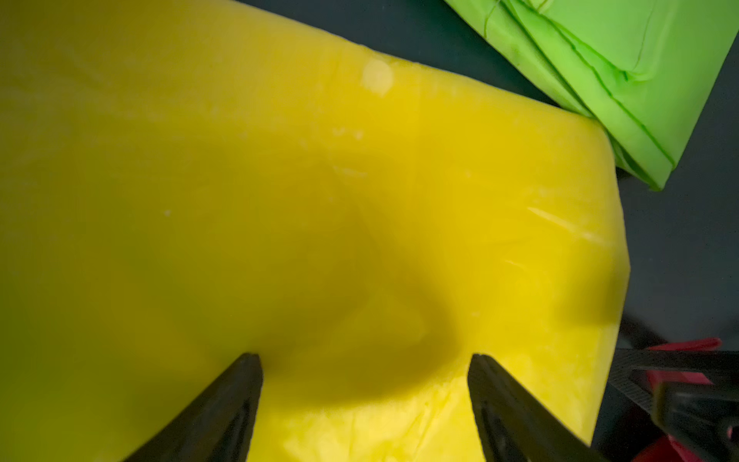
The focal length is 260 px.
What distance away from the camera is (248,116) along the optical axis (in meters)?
0.10

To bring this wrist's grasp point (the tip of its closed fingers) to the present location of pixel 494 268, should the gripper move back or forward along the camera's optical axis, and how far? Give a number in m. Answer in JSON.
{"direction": "forward", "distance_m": 0.025}

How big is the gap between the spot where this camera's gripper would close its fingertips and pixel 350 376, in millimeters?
11

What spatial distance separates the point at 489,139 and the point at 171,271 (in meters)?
0.14

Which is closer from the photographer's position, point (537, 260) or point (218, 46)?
point (218, 46)

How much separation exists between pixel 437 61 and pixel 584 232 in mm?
108

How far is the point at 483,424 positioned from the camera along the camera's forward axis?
86 mm

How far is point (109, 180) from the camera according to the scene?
9.1 cm

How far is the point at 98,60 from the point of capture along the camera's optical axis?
0.293 ft

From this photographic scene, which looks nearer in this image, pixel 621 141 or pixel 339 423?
pixel 339 423

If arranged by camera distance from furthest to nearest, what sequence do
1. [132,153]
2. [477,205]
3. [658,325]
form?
[658,325] > [477,205] > [132,153]

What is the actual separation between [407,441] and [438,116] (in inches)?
5.10

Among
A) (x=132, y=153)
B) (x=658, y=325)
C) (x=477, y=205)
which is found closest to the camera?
(x=132, y=153)

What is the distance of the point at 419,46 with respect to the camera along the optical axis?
122mm

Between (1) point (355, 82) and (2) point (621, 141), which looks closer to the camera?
(1) point (355, 82)

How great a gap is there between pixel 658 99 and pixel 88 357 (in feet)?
0.91

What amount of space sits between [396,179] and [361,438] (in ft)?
0.32

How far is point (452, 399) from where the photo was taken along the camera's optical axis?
4.36 inches

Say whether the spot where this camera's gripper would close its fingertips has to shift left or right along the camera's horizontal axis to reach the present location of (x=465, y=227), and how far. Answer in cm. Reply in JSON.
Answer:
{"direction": "right", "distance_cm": 4.4}

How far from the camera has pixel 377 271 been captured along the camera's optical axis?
10.9 centimetres

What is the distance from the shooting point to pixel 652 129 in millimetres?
139

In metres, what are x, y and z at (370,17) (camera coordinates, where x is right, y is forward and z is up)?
(0.002, 0.116, 0.088)

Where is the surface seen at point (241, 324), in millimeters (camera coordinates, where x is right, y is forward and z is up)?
(-47, 96, -35)

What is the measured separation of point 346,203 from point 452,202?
4.7cm

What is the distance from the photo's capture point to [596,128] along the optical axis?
13.5 cm

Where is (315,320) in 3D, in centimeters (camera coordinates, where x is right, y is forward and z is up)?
(-2.0, 10.3, -3.5)

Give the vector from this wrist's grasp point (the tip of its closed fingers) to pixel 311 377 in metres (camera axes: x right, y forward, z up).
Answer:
(-0.021, 0.005, -0.004)
